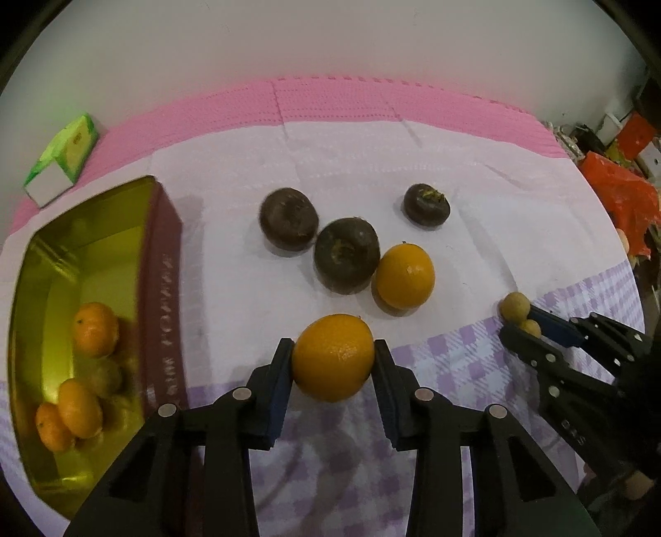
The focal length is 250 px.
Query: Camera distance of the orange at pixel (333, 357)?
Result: 3.8 in
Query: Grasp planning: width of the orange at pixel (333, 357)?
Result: 1.3 in
